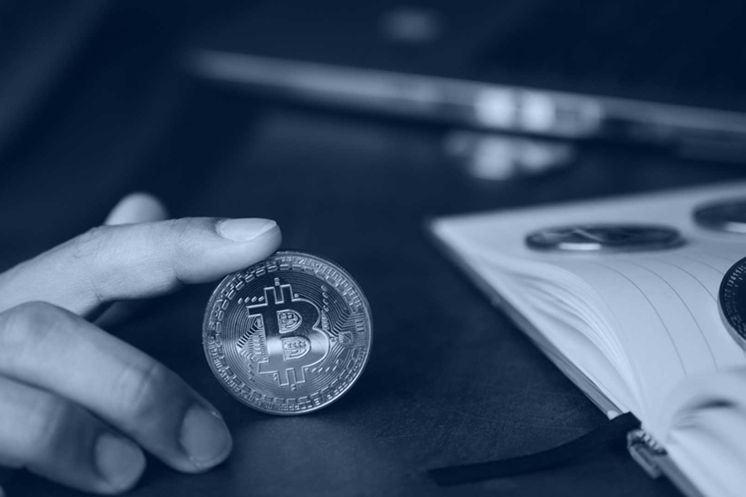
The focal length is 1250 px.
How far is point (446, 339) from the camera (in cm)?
33.7
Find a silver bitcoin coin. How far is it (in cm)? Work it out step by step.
Location: (288, 332)
Edges: (205, 350), (371, 316)
Apparent size = √((371 - 205)² + (350 - 316)²) = 169 px
Real size ≈ 4.0 cm
Depth = focal length · real size / apparent size = 1250 · 4.0 / 169 = 29.6 cm
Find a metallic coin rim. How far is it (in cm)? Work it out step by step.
Location: (269, 257)
Edges: (203, 346), (371, 316)
Apparent size = √((371 - 203)² + (346 - 316)²) = 171 px
Real size ≈ 3.9 cm
Depth = focal length · real size / apparent size = 1250 · 3.9 / 171 = 28.5 cm
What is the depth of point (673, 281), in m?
0.30
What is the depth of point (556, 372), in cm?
31.6
